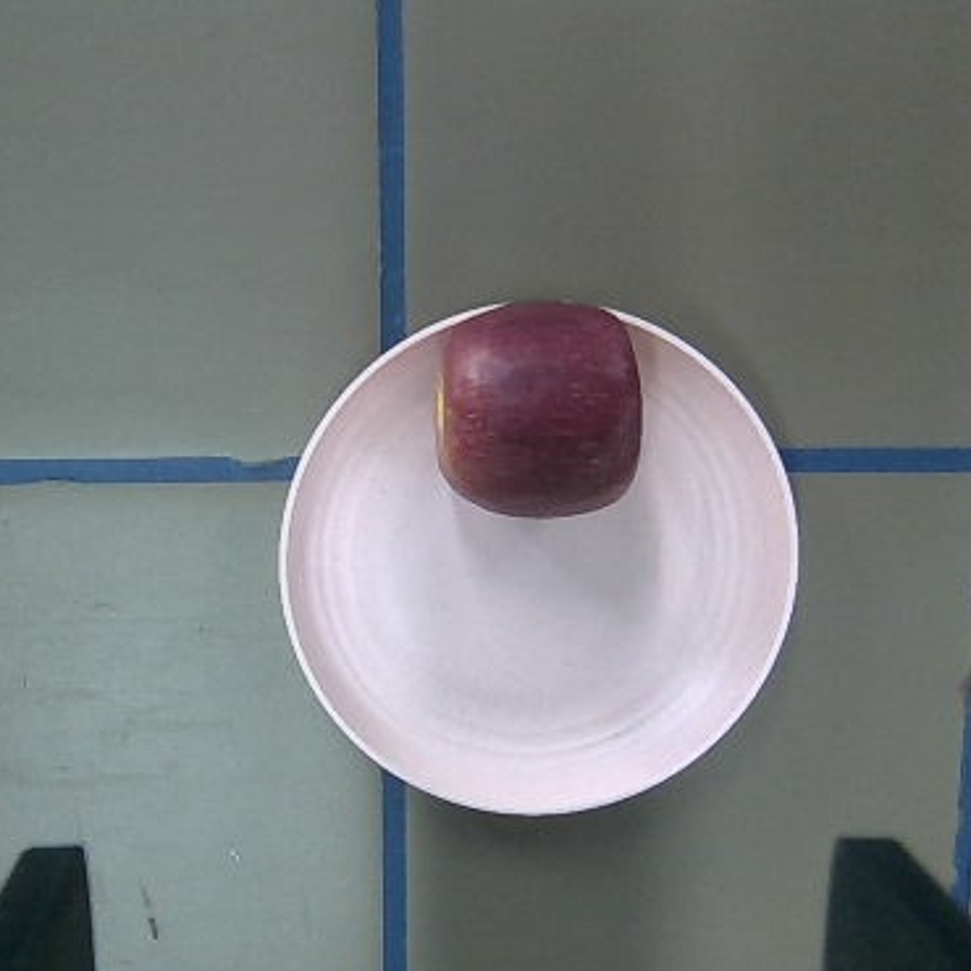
To grasp the apple, the jaws have to slide right.
To grasp the plate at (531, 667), the jaws have to slide right.
The gripper's remaining advance to be level with the apple is 262 mm.
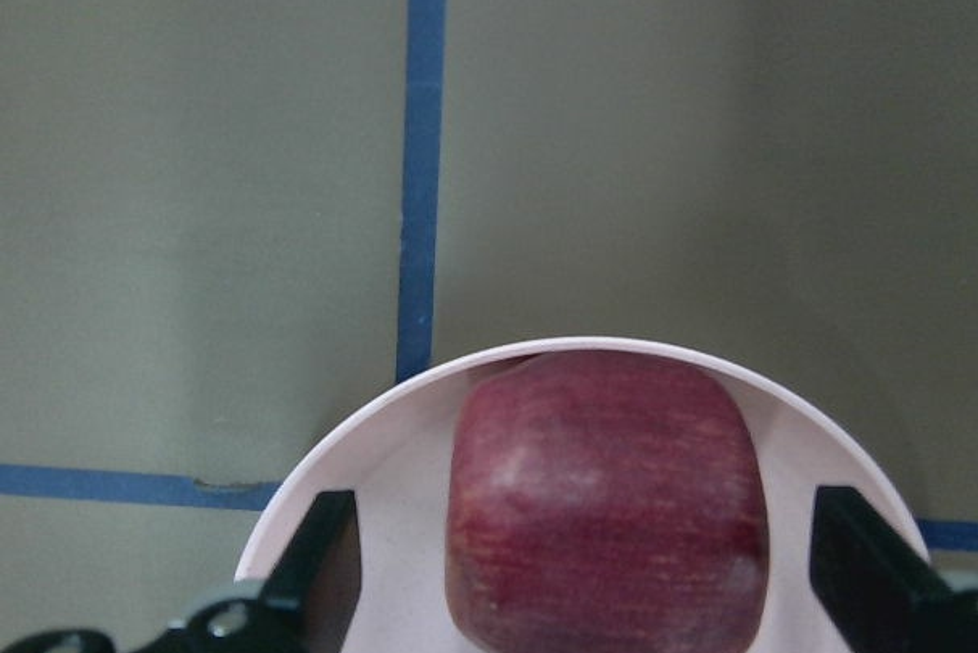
To grasp the plate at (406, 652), the jaws have to slide left.
The gripper's remaining advance to be level with the plate is 53 mm.
